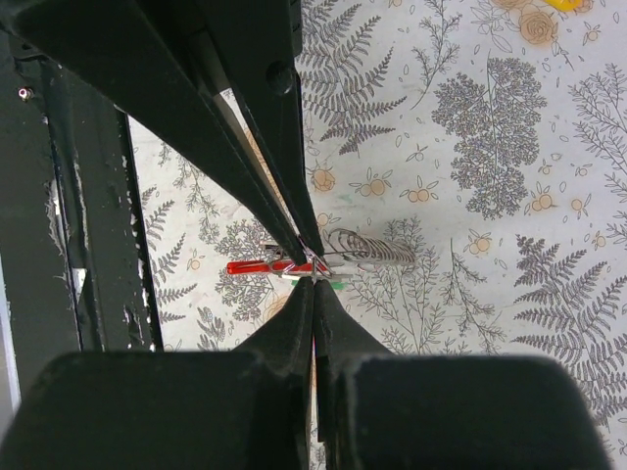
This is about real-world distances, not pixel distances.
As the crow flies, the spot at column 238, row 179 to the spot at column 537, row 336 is 27.6 cm.
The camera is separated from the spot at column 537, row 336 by 29.4 cm.
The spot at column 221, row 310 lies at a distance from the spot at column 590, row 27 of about 37.1 cm.
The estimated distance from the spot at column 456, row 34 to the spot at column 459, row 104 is 5.8 cm.
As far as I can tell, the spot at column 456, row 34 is 30.8 cm from the camera.
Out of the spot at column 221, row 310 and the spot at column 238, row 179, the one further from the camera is the spot at column 221, row 310.
